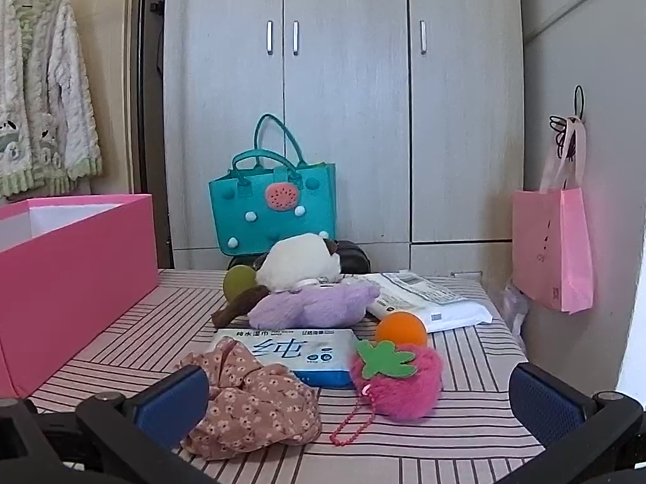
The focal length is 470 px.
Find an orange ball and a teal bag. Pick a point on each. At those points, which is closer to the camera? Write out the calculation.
Orange ball: pixel (400, 328), depth ≈ 34.9 cm
Teal bag: pixel (261, 206), depth ≈ 112.4 cm
Compare the depths: 34.9 < 112.4
Closer to the camera: orange ball
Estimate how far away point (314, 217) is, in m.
1.150
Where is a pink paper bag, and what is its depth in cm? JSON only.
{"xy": [554, 271], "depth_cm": 95.6}
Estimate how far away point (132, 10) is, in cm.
124.9
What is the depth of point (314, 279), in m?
0.428
